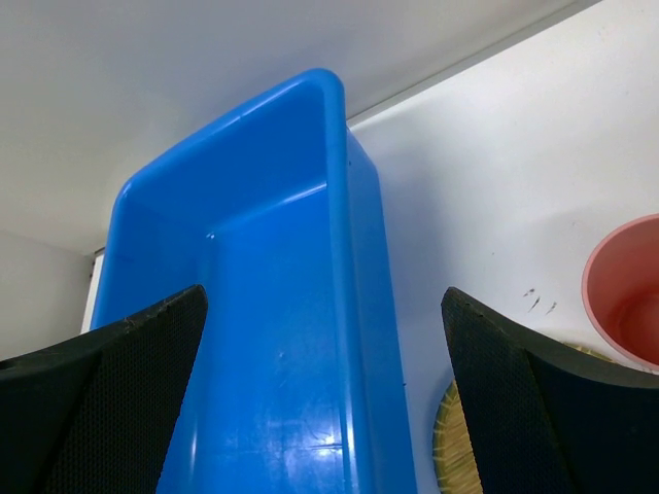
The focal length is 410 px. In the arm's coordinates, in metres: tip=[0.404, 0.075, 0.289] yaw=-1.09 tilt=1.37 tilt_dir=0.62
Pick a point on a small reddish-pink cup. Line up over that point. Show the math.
Small reddish-pink cup: at (621, 273)
Spot straight below the gripper: (507, 379)
Gap right in the picture ≈ 0.100 m
Gap up in the picture ≈ 0.052 m
Picture right, in the arm's axes = (cos(yaw), sin(yaw)) = (cos(-1.09), sin(-1.09)) = (0.462, -0.887)
Picture up, in the arm's axes = (-sin(yaw), cos(yaw)) = (0.887, 0.462)
Move = gap right * picture right + gap up * picture up = 0.100 * (0.462, -0.887) + 0.052 * (0.887, 0.462) = (0.092, -0.065) m
New position = tip + move = (0.404, 0.075) + (0.092, -0.065) = (0.496, 0.010) m
Distance to move = sqrt(0.092^2 + (-0.065)^2) = 0.113 m
Lined up before the move (within 0.02 m)? 0.113 >= 0.02, so no
